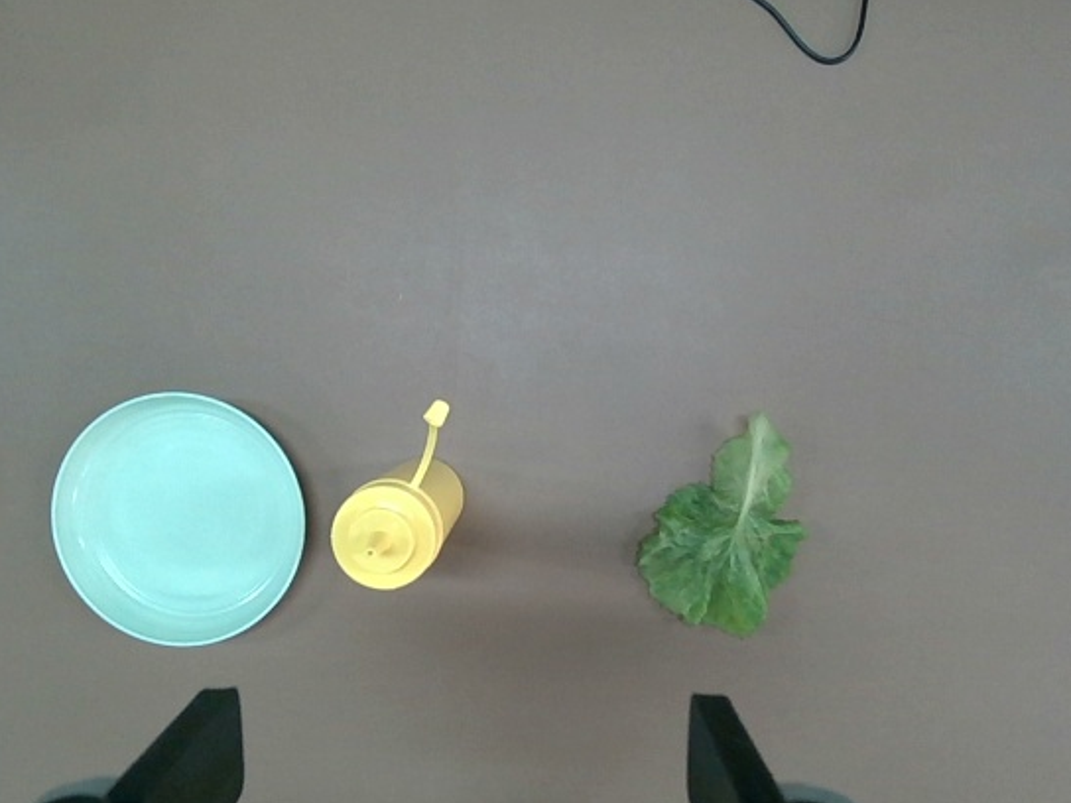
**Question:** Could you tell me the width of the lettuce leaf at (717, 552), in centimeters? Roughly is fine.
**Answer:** Something like 10 cm.

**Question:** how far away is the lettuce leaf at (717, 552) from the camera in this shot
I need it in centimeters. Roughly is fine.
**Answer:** About 59 cm from the camera.

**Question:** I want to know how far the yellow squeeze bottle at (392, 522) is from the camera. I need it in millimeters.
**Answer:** 435 mm from the camera.

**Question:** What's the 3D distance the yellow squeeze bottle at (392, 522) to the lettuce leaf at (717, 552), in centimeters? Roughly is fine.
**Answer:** 27 cm or so.

